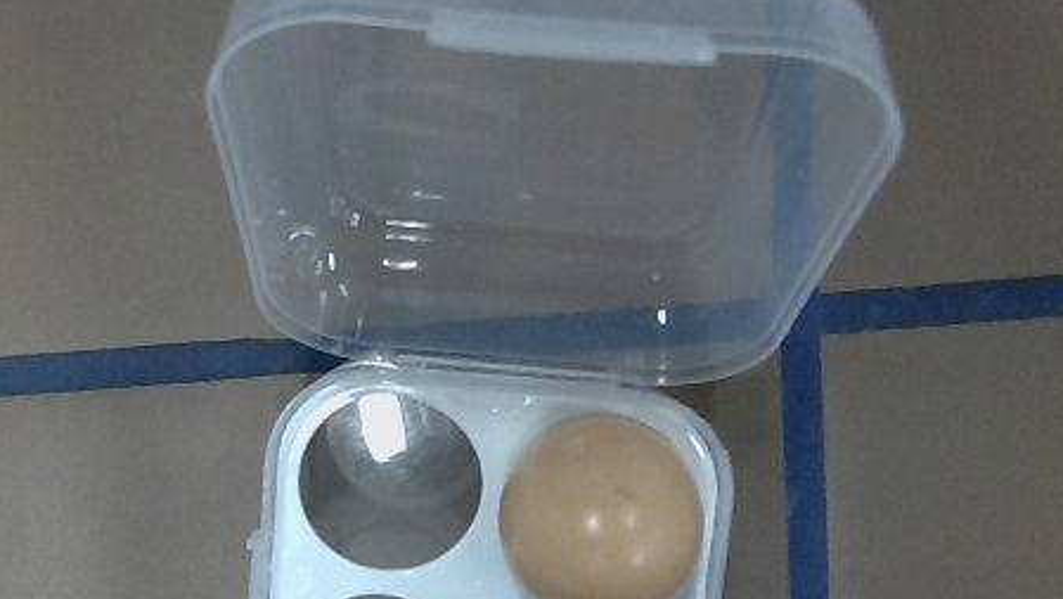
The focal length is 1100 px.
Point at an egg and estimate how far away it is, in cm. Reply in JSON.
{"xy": [602, 517], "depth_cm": 21.7}
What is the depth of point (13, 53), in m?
0.261
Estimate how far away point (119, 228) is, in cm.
26.7
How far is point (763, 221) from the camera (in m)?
0.262
